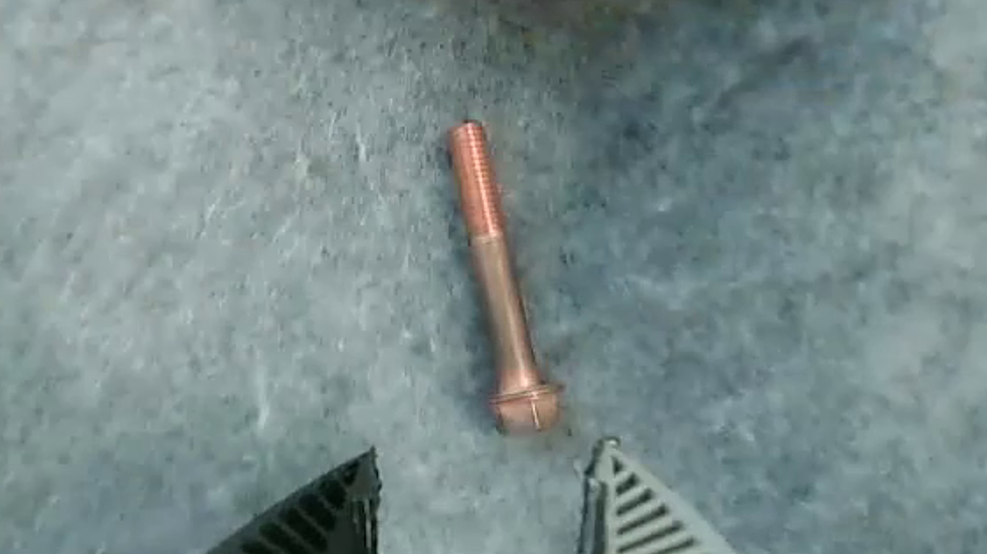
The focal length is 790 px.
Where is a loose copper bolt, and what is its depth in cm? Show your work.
Pixel: (500, 287)
Opposite edges: (469, 121), (531, 431)
Size in the image = sqrt((531 - 469)**2 + (431 - 121)**2) = 316 px
Physical size ~ 7.6 cm
Distance from the camera = focal length * physical size / size in the image = 790 * 7.6 / 316 = 19.0 cm
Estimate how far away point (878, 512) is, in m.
0.181
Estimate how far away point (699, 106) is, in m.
0.188
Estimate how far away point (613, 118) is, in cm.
19.1
